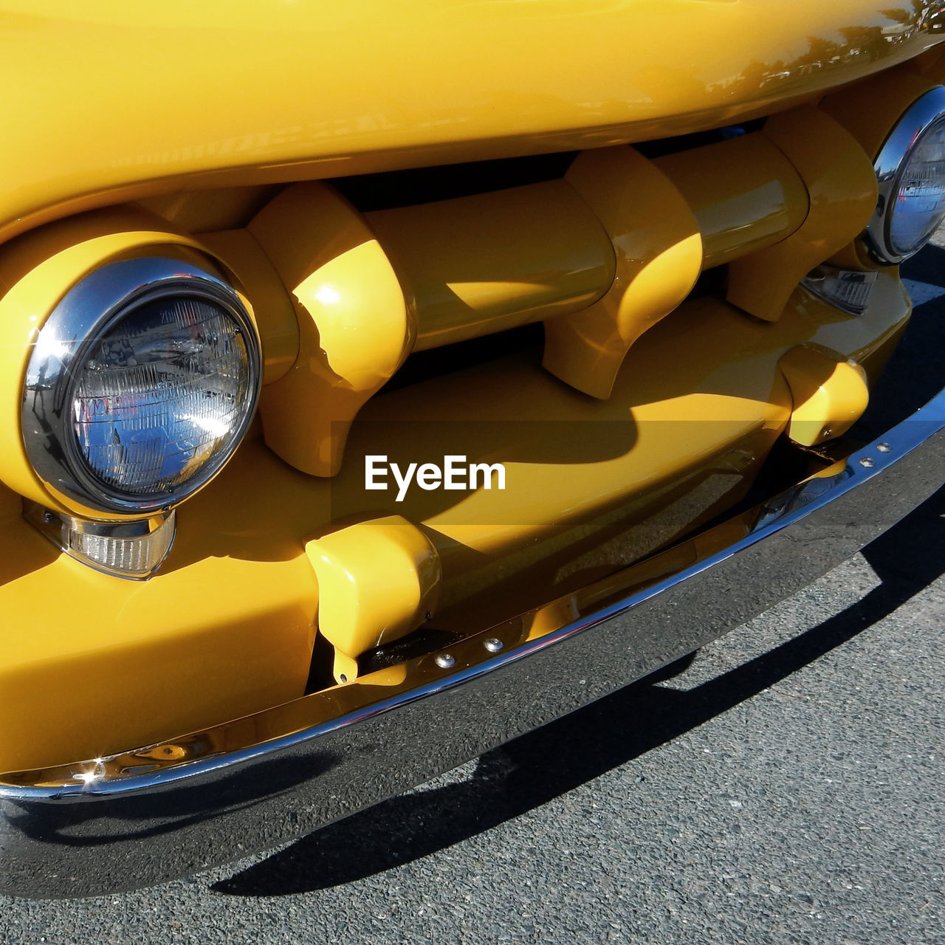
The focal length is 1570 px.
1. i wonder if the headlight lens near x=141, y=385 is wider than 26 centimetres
Nope
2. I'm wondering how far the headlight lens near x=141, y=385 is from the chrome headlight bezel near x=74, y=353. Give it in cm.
6.0
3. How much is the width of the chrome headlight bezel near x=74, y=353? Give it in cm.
18.0
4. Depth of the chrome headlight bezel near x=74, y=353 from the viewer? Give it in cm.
106.3
